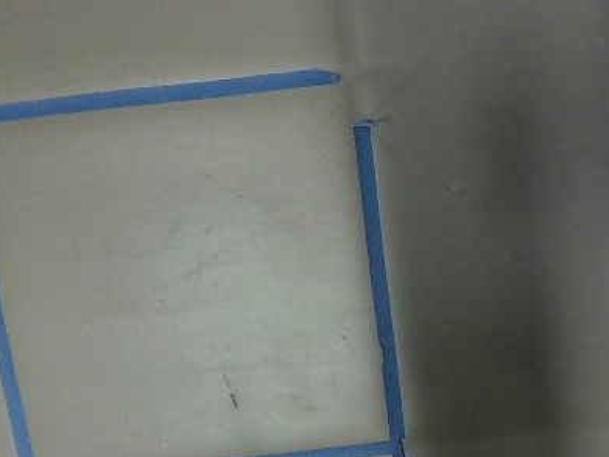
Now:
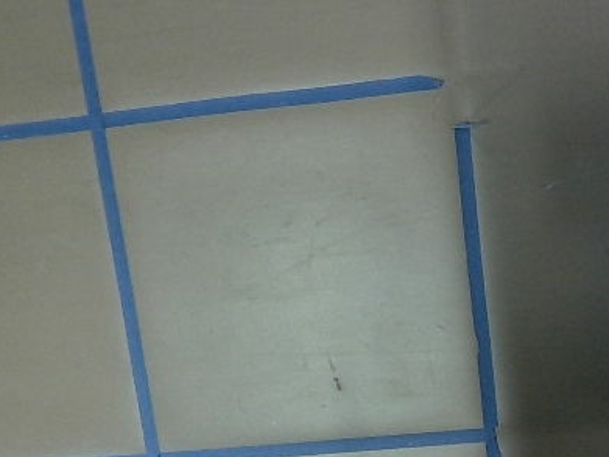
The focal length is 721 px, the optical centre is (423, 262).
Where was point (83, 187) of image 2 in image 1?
out of view
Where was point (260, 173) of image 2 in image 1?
[141, 175]
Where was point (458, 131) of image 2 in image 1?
[358, 130]
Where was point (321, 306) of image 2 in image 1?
[214, 318]
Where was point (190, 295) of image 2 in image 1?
[67, 309]
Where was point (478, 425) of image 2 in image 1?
[384, 437]
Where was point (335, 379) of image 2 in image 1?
[231, 396]
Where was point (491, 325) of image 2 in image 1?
[397, 334]
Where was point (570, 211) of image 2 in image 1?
[477, 213]
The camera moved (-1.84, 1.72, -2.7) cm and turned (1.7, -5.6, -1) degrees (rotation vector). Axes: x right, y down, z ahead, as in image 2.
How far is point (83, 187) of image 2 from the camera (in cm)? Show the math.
Same point in image 1: out of view, so can't triangulate
Depth ≈ 49.0 cm
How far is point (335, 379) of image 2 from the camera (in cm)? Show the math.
Same point in image 1: (231, 396)
Lens distortion: small
Corrected for the turn = (231, 396) rotated by (-1.7, 5.6, 1) degrees = (301, 412)
Disparity in x = 301 − 335 = -34 px
Pixels from centre = 301 − 423 = -122 px
Depth = (focal length × move right − pixels from centre × move ahead) / disparity = (721 × (-1.84) − (-122) × (-2.7)) / (-34) = (-1326.64 − 329.4) / (-34) = -1656.04 / (-34) = 48.7 cm
